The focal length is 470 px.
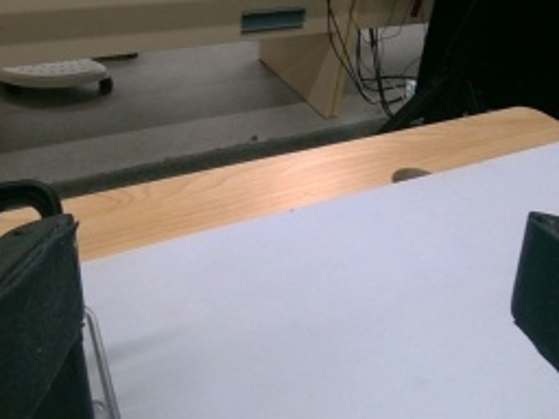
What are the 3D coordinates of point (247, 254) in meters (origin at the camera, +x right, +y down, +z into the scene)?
(-0.022, 0.031, 0.326)

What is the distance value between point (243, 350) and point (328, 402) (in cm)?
5.4

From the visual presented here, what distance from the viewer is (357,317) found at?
29.7cm

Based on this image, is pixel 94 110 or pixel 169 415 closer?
pixel 169 415

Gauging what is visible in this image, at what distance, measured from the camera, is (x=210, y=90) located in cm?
186.6

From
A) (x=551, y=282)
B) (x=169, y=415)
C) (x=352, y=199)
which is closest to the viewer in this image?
(x=551, y=282)

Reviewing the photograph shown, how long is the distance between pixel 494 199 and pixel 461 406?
0.673ft

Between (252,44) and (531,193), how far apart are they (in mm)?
2025

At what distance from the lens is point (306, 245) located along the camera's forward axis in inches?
13.43

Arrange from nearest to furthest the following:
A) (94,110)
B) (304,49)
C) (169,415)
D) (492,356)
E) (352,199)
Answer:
(169,415)
(492,356)
(352,199)
(94,110)
(304,49)

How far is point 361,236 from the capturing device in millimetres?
355

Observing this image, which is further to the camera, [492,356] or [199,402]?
[492,356]

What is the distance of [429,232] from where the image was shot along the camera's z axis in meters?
0.367

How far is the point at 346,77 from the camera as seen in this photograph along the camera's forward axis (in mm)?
1709

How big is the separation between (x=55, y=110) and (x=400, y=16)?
126.1cm

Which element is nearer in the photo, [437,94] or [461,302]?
[461,302]

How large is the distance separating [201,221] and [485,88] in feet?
4.452

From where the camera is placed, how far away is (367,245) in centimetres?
34.7

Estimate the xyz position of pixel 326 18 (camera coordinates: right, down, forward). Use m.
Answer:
(0.148, -0.611, 1.514)

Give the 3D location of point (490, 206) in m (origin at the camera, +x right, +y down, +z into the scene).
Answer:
(0.172, -0.003, 0.402)

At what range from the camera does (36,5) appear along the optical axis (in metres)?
1.103

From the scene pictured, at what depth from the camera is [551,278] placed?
88 mm

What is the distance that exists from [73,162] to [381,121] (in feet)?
3.640
